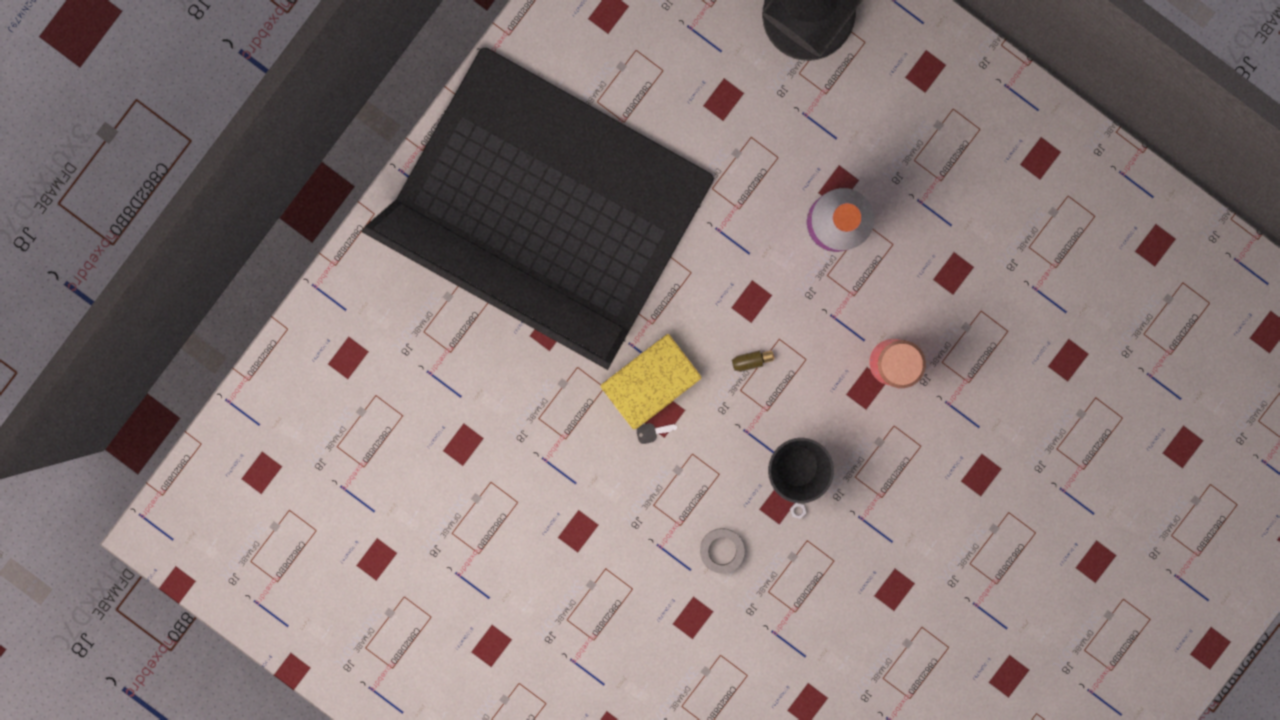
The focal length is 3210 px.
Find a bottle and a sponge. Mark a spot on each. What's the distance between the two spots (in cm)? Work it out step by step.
Bottle: at (840, 220), depth ~ 343.8 cm
Sponge: at (650, 381), depth ~ 360.7 cm
Difference across the image ~ 26.7 cm
Depth difference = 360.7 - 343.8 = 16.9 cm
Total distance = sqrt(difference across the image**2 + depth difference**2) = sqrt(26.7**2 + 16.9**2) = 31.6 cm
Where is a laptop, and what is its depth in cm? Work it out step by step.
Pixel: (543, 207)
Edges: (428, 141), (661, 273)
Size in pixels = sqrt((661 - 428)**2 + (273 - 141)**2) = 268 px
Physical size ~ 30.3 cm
Distance from the camera = focal length * physical size / size in pixels = 3210 * 30.3 / 268 = 362.9 cm
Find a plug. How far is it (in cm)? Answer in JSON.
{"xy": [751, 360], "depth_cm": 362.6}
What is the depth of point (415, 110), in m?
4.36
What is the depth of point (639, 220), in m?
3.63
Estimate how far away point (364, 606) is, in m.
3.65
